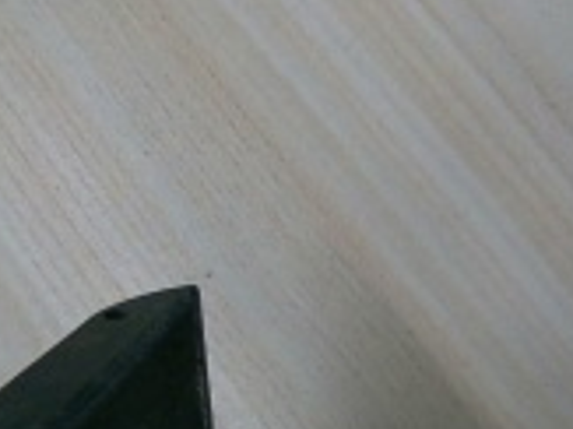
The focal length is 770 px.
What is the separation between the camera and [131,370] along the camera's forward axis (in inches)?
3.08

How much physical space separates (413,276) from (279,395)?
0.100 ft

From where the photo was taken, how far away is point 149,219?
14.5 cm

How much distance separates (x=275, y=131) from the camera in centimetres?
14.2

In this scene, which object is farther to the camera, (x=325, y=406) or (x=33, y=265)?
(x=33, y=265)

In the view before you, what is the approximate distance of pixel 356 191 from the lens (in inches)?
5.32

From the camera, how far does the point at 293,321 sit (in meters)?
0.133

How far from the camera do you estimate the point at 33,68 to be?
6.20 inches

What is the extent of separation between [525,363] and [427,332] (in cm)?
1.7

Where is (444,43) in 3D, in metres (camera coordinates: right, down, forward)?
(0.028, -0.031, 0.137)

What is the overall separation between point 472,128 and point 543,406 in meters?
0.049

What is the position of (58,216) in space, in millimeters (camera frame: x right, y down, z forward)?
(-39, 1, 149)

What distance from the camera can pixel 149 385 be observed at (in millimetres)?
81

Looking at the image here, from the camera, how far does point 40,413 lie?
0.227 ft

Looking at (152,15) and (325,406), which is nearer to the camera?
(325,406)

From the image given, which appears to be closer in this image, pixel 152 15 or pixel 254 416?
pixel 254 416

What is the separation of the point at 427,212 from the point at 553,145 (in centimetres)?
2.5

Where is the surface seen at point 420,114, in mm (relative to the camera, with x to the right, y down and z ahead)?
(24, -18, 135)

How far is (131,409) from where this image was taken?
0.255 ft

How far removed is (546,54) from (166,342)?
0.085m

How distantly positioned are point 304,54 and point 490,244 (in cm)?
4.9
